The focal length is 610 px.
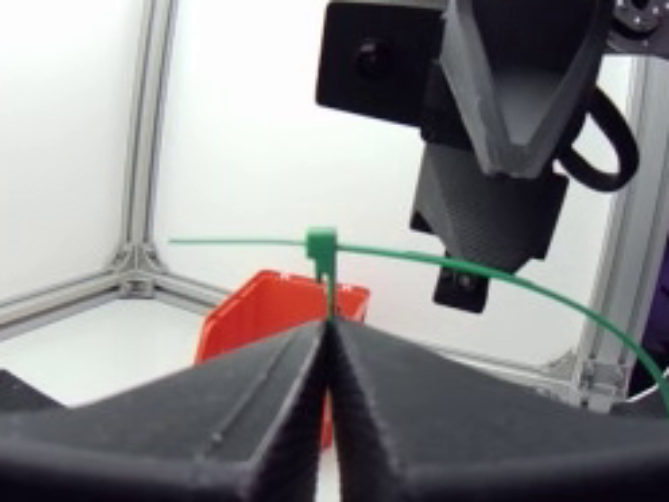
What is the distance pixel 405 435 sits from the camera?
0.053m

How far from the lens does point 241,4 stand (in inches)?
33.57

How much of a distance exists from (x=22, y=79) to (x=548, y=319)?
2.510 feet

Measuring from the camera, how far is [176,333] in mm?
854

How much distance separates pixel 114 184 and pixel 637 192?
30.06 inches

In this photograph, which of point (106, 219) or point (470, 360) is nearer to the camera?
point (470, 360)

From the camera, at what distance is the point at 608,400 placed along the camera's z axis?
695 millimetres

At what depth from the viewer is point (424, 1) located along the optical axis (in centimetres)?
21.3

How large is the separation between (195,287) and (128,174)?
8.35 inches

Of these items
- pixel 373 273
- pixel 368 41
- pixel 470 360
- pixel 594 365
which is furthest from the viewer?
pixel 373 273

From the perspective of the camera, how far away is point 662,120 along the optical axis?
2.122 feet

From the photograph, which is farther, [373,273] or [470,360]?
[373,273]

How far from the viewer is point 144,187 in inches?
37.15

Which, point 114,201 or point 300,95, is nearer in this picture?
point 300,95

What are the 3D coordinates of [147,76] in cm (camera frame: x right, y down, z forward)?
(-29.4, -26.6, 89.4)

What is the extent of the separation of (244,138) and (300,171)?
4.07 inches

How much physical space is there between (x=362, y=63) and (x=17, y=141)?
66.1 cm

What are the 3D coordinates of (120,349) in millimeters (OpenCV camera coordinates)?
(-279, 135, 765)

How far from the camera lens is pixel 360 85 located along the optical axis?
0.223m

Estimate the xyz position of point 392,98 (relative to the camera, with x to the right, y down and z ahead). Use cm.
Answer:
(2.2, -5.7, 22.3)

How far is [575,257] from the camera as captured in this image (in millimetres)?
756

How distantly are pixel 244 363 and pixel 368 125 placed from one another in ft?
2.520

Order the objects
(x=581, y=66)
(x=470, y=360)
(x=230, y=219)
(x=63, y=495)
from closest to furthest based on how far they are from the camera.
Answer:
(x=63, y=495) < (x=581, y=66) < (x=470, y=360) < (x=230, y=219)
